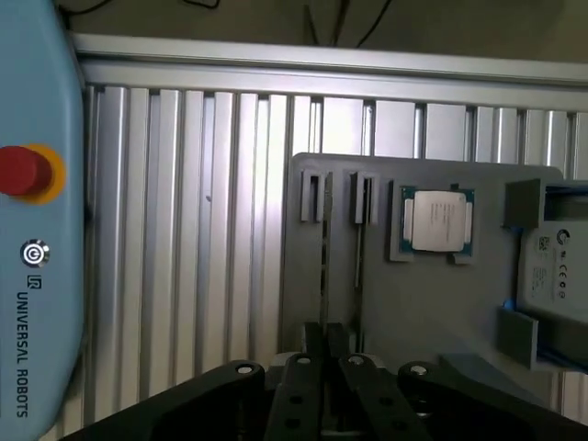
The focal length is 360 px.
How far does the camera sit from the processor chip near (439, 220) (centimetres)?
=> approx. 25.2 centimetres
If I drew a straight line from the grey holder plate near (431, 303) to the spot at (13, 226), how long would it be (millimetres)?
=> approx. 284 millimetres
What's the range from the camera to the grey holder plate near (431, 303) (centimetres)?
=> approx. 26.6 centimetres
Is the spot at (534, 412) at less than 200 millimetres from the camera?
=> yes
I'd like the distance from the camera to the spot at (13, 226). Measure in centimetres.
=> approx. 22.1 centimetres
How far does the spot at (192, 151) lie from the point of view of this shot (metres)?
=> approx. 0.269 metres
